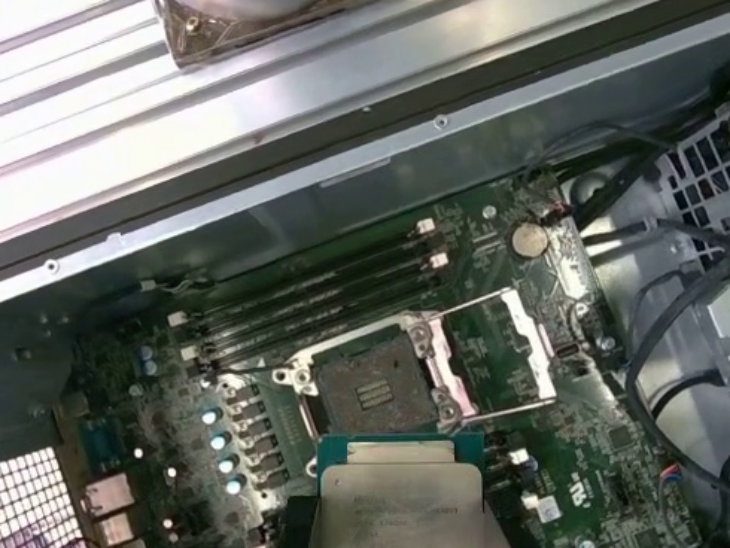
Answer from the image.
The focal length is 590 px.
- What is the distance between the camera and the point at (18,355)?
- ~25.4 cm
- distance from camera to the point at (264,428)?
- ~32.7 cm
- Need depth of the point at (256,438) from the camera.
- ~33.2 cm
